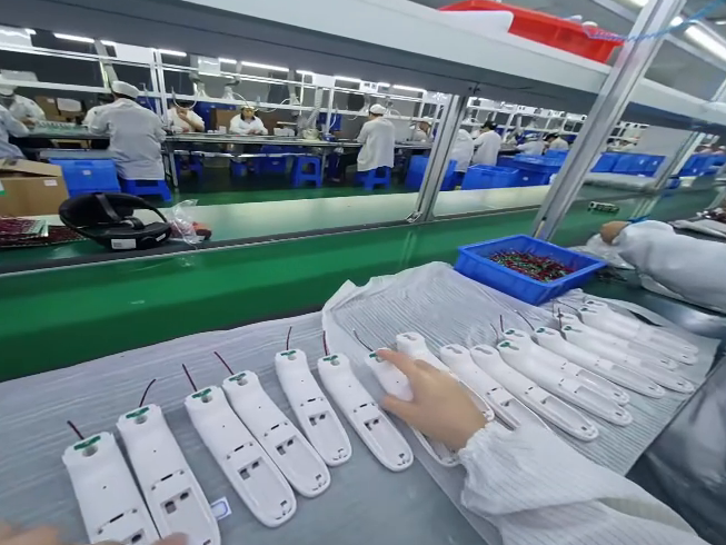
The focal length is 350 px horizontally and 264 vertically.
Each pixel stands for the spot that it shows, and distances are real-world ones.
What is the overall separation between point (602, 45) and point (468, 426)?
0.82 metres

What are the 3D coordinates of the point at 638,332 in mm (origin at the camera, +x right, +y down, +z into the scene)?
(406, 116, 583)

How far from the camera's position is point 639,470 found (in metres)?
0.67

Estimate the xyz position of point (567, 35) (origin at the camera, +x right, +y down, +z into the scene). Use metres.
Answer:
(0.326, -0.508, 0.571)

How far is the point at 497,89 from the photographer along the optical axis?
83.8 cm

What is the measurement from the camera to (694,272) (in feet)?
2.03

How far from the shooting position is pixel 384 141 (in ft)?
13.98

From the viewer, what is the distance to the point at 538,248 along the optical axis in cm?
79.6

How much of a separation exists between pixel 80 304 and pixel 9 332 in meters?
0.09

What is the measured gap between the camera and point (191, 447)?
307mm

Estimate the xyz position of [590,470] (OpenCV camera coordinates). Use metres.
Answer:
(0.152, 0.177, 0.271)

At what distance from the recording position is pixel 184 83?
3.27m

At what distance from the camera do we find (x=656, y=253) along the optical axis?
67.4 centimetres

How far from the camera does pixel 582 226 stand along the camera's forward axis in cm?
166.2

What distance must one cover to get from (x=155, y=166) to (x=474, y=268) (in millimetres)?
3369
